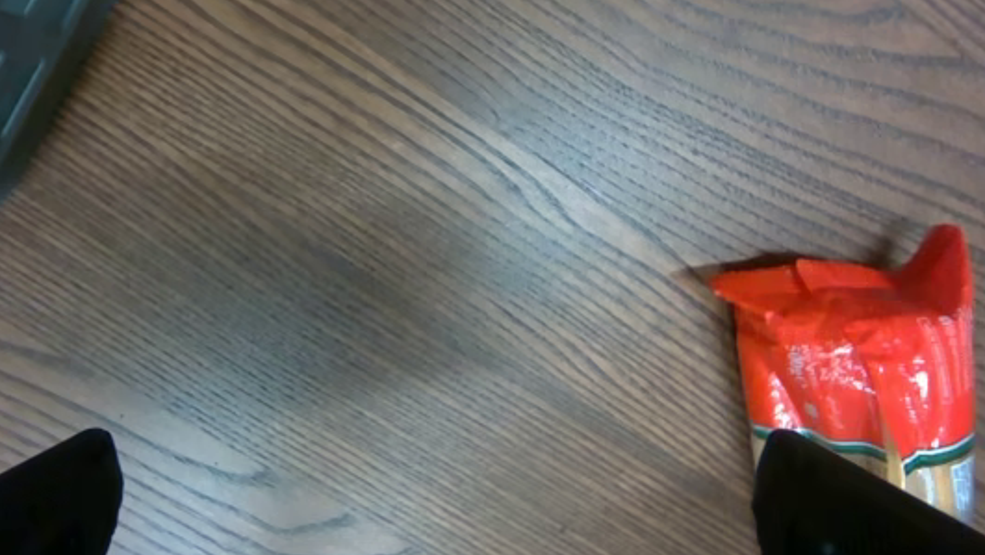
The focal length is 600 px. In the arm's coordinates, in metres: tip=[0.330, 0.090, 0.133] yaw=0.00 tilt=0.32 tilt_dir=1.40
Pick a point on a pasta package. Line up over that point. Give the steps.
Pasta package: at (854, 331)
Going straight down, the gripper lands at: (406, 288)
Error right in the image ≈ 0.164 m
Error up in the image ≈ -0.011 m
Image right, in the arm's axes = (cos(yaw), sin(yaw)) = (cos(0.00), sin(0.00)) = (1.000, 0.000)
Image up, in the arm's axes = (-sin(yaw), cos(yaw)) = (0.000, 1.000)
Move = error right * image right + error up * image up = 0.164 * (1.000, 0.000) + (-0.011) * (0.000, 1.000) = (0.164, -0.011) m
Goal = tip + move = (0.330, 0.090) + (0.164, -0.011) = (0.494, 0.079) m
Length of the move = sqrt(0.164^2 + (-0.011)^2) = 0.164 m
Lined up already (within 0.02 m)? 0.164 >= 0.02, so no
